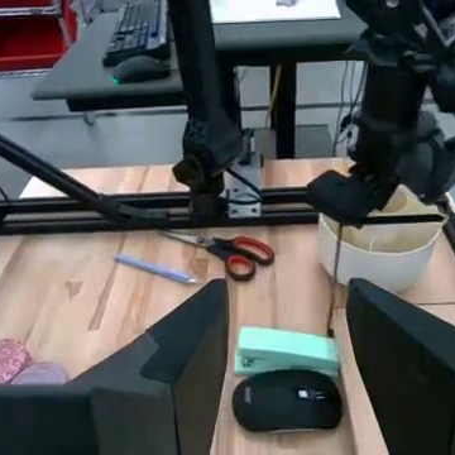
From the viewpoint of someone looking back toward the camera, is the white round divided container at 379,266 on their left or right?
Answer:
left
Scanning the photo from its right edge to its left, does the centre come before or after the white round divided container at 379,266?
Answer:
after
